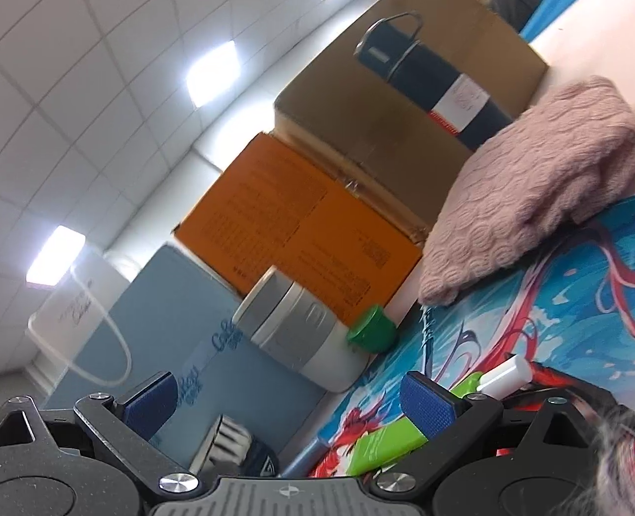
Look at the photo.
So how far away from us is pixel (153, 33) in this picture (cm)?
210.9 centimetres

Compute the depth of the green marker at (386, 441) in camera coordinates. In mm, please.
213 millimetres

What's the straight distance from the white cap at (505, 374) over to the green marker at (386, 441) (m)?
0.098 metres

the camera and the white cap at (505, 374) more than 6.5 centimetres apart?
Yep

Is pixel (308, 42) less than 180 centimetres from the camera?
Nope

